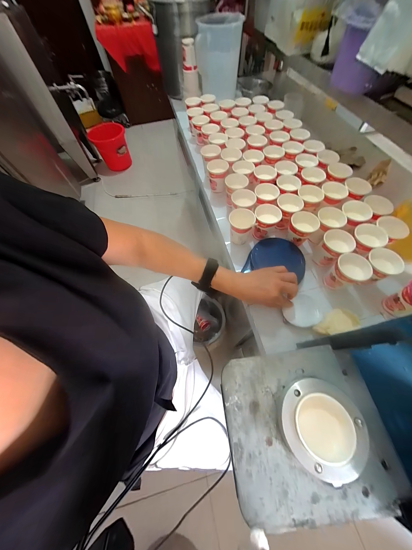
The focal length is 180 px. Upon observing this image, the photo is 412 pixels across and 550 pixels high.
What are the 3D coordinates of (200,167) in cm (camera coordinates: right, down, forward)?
(-2.5, -48.7, 80.7)

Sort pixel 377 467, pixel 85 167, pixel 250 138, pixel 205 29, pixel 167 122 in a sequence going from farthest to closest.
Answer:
1. pixel 167 122
2. pixel 85 167
3. pixel 205 29
4. pixel 250 138
5. pixel 377 467

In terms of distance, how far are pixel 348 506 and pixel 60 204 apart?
529 mm

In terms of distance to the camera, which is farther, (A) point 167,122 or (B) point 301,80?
(A) point 167,122

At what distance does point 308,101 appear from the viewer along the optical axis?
77.2 centimetres

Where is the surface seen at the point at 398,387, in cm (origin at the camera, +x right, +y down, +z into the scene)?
(37.3, 21.7, 34.6)

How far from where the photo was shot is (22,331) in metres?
0.144

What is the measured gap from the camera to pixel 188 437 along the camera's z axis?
0.460m

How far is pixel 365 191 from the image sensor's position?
1.641 feet

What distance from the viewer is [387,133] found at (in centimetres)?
46.2

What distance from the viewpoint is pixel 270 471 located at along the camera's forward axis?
220mm

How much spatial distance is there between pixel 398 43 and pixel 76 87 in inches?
86.53

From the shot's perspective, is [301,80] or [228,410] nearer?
[228,410]

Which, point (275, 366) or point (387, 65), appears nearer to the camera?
point (275, 366)

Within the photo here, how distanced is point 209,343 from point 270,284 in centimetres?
64.4

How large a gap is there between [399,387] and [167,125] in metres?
2.920

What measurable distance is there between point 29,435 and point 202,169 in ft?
2.954

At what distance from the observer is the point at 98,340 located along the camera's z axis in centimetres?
19.5

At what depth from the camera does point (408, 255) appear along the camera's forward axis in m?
0.456

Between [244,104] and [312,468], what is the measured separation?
43.52 inches

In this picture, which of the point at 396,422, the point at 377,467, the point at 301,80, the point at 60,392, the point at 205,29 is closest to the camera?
the point at 60,392

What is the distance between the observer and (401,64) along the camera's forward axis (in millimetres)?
357

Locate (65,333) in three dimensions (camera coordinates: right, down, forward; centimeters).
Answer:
(-13.2, 5.5, 16.8)
